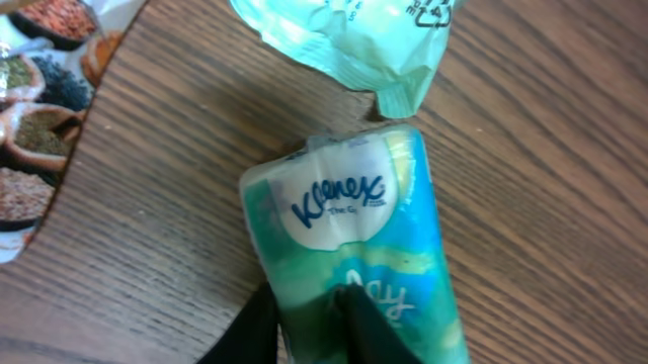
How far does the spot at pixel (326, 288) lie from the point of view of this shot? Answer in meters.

I'd say 0.080 m.

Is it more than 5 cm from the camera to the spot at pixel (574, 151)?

yep

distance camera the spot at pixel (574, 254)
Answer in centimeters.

It's roughly 11.9 cm from the lens.

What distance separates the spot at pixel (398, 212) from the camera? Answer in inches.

Roughly 3.1 in.

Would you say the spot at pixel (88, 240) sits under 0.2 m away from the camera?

yep

